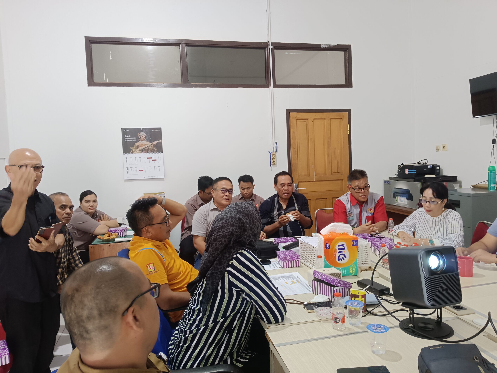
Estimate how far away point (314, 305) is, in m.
1.49
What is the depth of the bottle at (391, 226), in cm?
283.2
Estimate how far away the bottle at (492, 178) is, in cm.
347.9
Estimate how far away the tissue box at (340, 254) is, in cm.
194.5
